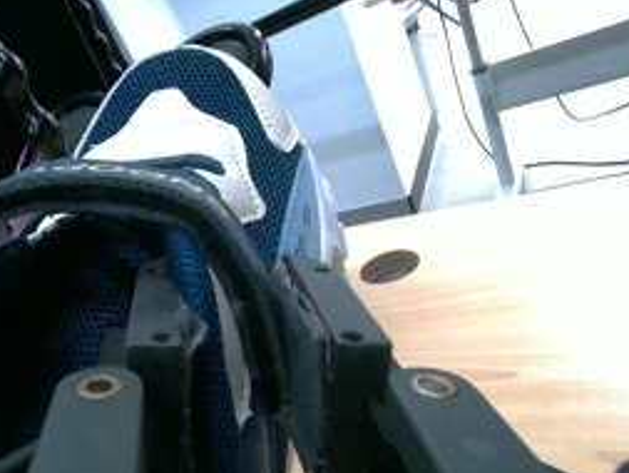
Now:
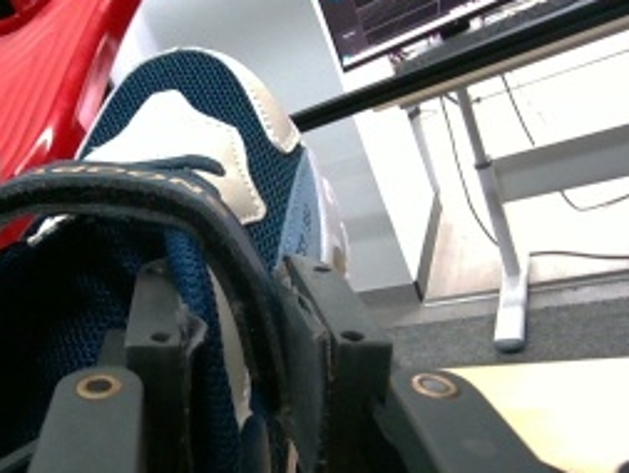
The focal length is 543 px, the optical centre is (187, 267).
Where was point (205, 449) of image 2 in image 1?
on the gripper
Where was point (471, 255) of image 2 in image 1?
[465, 171]
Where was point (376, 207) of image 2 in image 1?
[369, 120]
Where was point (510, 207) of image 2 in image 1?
[506, 116]
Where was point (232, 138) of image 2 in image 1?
moved
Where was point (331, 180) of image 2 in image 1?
[324, 93]
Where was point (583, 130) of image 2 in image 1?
[583, 29]
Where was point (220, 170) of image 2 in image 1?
moved
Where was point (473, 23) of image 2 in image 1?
out of view
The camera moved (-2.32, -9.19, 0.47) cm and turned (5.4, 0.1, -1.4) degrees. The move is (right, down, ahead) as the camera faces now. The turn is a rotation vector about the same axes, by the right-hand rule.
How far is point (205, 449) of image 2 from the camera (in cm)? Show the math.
Match in image 1: it moves with the camera, so can't triangulate
Depth by eye ~ 8.5 cm
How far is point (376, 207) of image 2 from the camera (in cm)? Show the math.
Match in image 1: (369, 120)
Lens distortion: small
Corrected for the turn = (369, 120) rotated by (-5.4, -0.1, 1.4) degrees = (367, 178)
Shift in y = 178 - 207 = -29 px
Pixels from centre = 178 - 267 = -89 px
Depth = (focal length * move down - pixels from centre * move ahead) / shift = (543 * (-9.19) - (-89) * 0.47) / (-29) = (-4990.17 - (-41.83)) / (-29) = -4948.34 / (-29) = 170.6 cm
